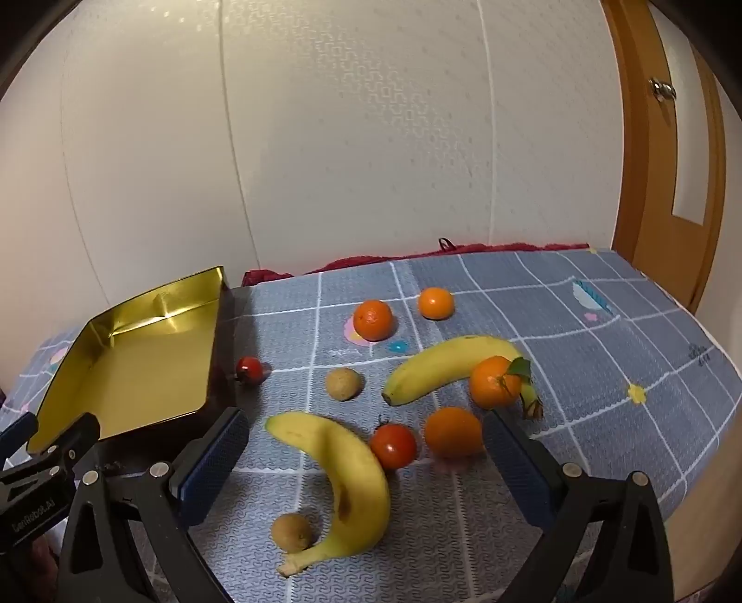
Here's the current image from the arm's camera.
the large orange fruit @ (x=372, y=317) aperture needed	4.0 cm
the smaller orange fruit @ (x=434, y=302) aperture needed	4.0 cm
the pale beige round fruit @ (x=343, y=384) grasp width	3.1 cm
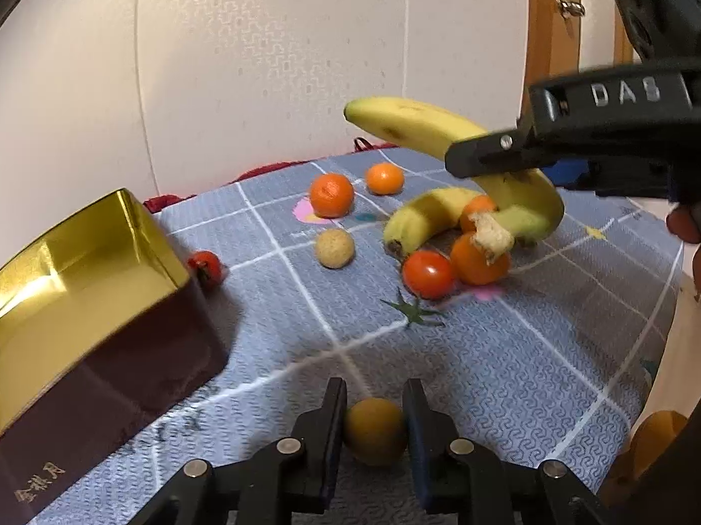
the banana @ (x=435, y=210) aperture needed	3.3 cm
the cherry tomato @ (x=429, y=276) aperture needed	3.1 cm
